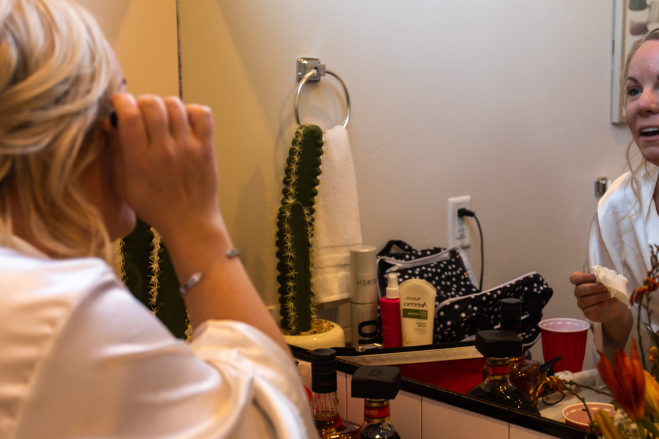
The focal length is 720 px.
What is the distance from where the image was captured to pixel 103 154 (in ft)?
2.34

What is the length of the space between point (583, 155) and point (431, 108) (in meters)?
0.32

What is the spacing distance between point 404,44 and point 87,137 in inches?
26.8

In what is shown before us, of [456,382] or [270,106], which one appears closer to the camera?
[456,382]

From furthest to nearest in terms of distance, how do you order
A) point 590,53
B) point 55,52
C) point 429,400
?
point 429,400, point 590,53, point 55,52

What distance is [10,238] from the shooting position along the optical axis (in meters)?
0.63

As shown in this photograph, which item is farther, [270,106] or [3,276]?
[270,106]

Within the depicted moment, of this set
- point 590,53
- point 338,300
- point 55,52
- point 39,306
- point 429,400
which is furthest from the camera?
point 338,300

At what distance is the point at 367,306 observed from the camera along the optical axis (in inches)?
51.2

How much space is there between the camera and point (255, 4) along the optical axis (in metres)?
1.45

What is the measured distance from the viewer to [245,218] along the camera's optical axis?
1.44 m

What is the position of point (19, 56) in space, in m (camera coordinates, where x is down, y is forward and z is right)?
(-0.14, 0.62, -0.26)

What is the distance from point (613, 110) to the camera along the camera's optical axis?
866mm

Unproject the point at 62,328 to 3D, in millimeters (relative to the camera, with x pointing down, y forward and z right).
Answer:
(78, 540, -191)

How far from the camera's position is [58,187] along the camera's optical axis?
0.65m

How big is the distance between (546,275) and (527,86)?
0.28 meters

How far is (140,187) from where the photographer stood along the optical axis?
708 mm

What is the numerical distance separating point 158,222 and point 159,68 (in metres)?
0.86

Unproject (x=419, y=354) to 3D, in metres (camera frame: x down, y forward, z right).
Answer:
(0.22, 1.20, 0.15)

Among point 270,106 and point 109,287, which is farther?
point 270,106

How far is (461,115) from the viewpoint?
1139 millimetres

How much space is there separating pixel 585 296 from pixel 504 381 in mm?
182

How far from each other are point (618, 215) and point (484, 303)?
1.02ft
